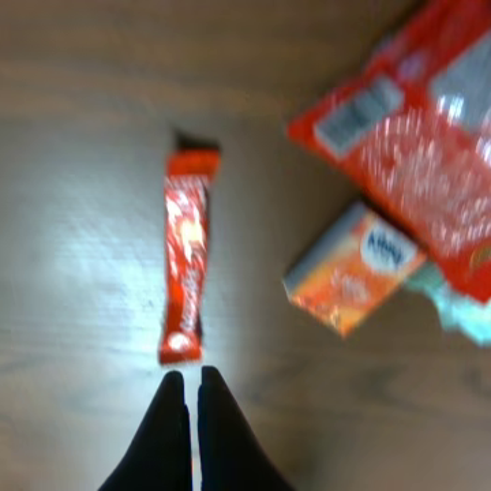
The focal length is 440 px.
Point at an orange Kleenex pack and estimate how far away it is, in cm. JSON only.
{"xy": [351, 272], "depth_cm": 26.6}
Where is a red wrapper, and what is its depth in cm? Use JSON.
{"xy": [192, 165], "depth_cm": 26.7}
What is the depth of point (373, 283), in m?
0.269
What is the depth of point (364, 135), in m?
0.232
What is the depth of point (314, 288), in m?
0.274
